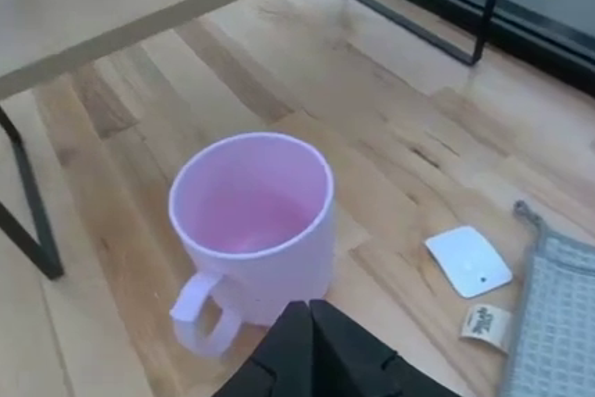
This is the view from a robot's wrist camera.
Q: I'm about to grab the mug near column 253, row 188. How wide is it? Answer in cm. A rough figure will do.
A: 8 cm
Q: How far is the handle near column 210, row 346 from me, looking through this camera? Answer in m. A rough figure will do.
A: 0.24 m
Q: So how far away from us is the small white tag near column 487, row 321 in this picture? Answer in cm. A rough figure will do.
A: 26 cm
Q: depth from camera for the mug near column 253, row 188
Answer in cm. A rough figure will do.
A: 28 cm
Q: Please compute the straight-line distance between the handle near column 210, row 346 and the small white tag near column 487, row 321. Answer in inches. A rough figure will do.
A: 6 in
